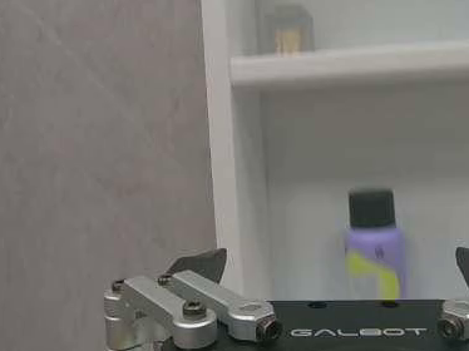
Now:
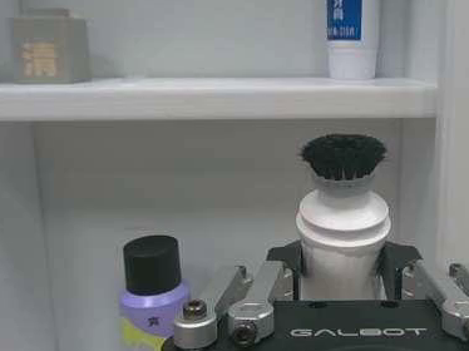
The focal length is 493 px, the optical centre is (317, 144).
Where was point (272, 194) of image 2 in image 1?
[459, 161]
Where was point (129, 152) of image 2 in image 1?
[336, 128]
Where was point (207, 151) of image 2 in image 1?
[401, 124]
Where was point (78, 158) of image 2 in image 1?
[295, 135]
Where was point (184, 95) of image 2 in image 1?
[408, 53]
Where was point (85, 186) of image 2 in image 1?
[300, 158]
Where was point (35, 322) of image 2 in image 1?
[263, 271]
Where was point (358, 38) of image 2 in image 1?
out of view
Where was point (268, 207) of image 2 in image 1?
[456, 172]
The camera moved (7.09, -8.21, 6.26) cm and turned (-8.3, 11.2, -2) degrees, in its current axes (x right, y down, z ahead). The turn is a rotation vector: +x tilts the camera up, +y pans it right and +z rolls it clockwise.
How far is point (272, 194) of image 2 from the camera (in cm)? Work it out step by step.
In image 1: (459, 161)
Lens distortion: small
Without the rotation = (459, 161) rotated by (8.3, -11.2, 2) degrees = (360, 93)
Shift in y = 93 - 194 = -101 px
Pixels from centre = 93 - 144 = -51 px
Depth = (focal length × move down - pixels from centre × move ahead) / shift = (493 × (-8.21) - (-51) × 6.26) / (-101) = (-4047.53 - (-319.26)) / (-101) = -3728.27 / (-101) = 36.9 cm
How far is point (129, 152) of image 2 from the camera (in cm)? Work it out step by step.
In image 1: (336, 128)
Lens distortion: small
Without the rotation = (336, 128) rotated by (8.3, -11.2, 2) degrees = (240, 54)
Shift in x = 240 - 129 = 111 px
Pixels from centre = 240 - 317 = -77 px
Depth = (focal length × move right - pixels from centre × move ahead) / shift = (493 × 7.09 - (-77) × 6.26) / 111 = (3495.37 - (-482.02)) / 111 = 3977.39 / 111 = 35.8 cm
